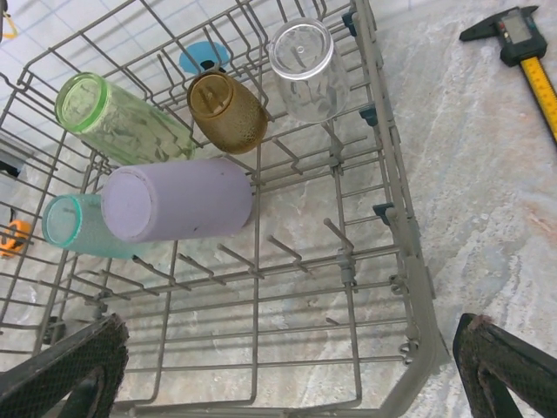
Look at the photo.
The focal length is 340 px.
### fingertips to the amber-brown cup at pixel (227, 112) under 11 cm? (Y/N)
N

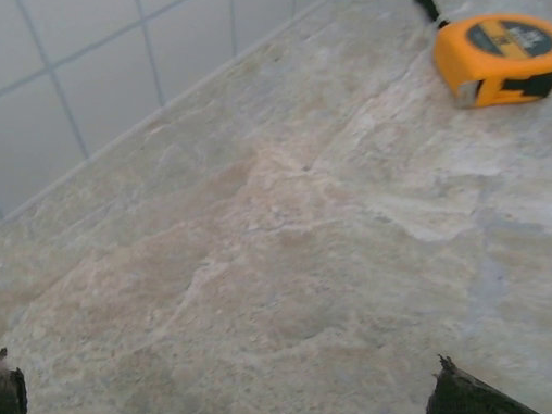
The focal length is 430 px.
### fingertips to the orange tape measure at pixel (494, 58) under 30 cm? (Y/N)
Y

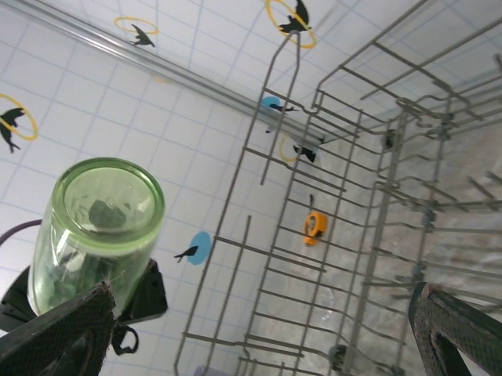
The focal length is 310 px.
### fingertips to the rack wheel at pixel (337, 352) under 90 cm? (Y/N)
Y

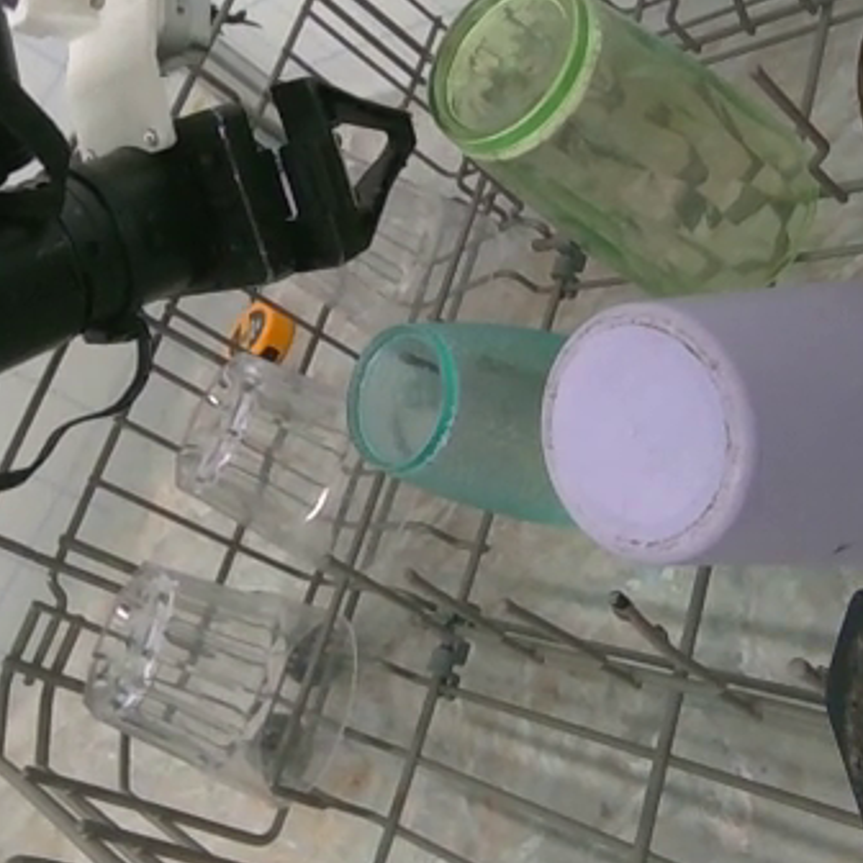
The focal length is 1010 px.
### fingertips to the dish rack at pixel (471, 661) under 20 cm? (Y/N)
N

